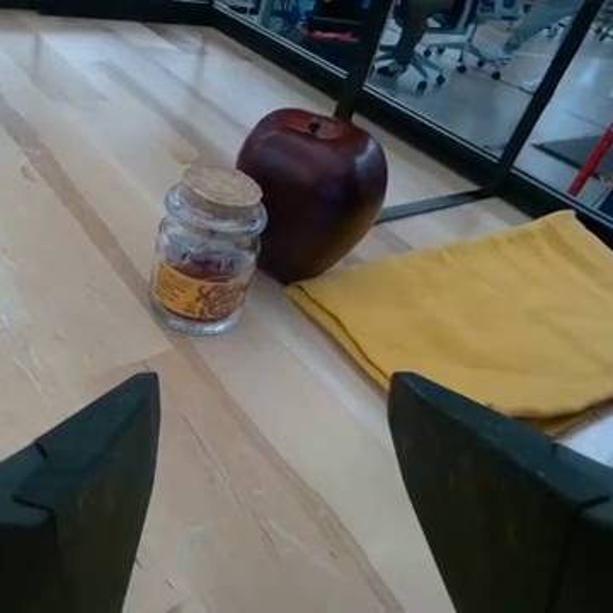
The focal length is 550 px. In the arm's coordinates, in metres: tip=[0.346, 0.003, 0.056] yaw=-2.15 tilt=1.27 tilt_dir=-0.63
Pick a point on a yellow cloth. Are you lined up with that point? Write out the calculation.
Yellow cloth: pixel (523, 315)
Spot straight below the gripper: (224, 572)
Gap right in the image ≈ 0.153 m
Gap up in the image ≈ 0.143 m
Image right, in the arm's axes = (cos(yaw), sin(yaw)) = (cos(-2.15), sin(-2.15)) = (-0.547, -0.837)
Image up, in the arm's axes = (-sin(yaw), cos(yaw)) = (0.837, -0.547)
Move = gap right · image right + gap up · image up = 0.153 · (-0.547, -0.837) + 0.143 · (0.837, -0.547) = (0.036, -0.206) m
New position = tip + move = (0.346, 0.003) + (0.036, -0.206) = (0.382, -0.203) m
Length of the move = √(0.036² + (-0.206)²) = 0.209 m
Lined up (within 0.02 m)? 0.209 ≥ 0.02, so no
